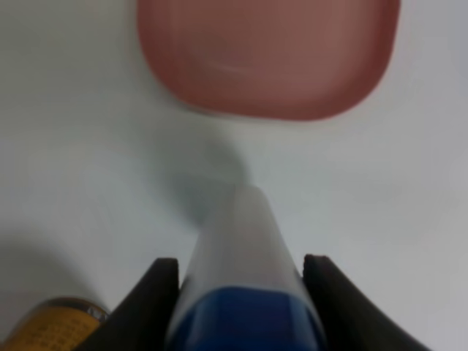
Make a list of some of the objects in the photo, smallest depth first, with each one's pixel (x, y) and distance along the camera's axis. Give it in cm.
1. orange can: [60, 324]; 22.2 cm
2. pink plastic tray: [283, 59]; 24.4 cm

